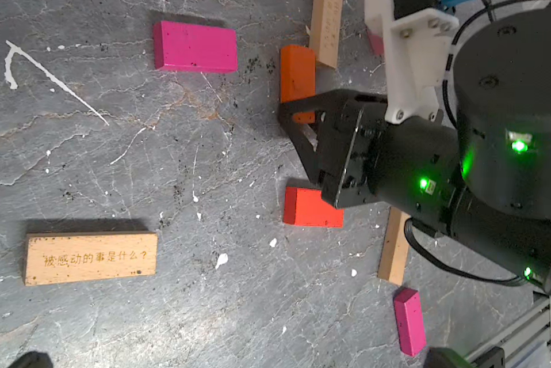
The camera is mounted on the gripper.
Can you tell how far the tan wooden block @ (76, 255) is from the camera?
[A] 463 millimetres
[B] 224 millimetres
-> [B] 224 millimetres
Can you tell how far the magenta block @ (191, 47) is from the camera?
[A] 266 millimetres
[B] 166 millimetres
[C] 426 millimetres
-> [A] 266 millimetres
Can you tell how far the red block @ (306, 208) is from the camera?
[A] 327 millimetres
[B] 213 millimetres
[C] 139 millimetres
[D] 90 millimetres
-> [A] 327 millimetres
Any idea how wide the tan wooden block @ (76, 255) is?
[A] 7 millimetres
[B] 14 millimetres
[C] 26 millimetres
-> [C] 26 millimetres
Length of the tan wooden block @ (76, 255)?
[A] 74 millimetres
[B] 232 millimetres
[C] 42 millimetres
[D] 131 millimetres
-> [A] 74 millimetres
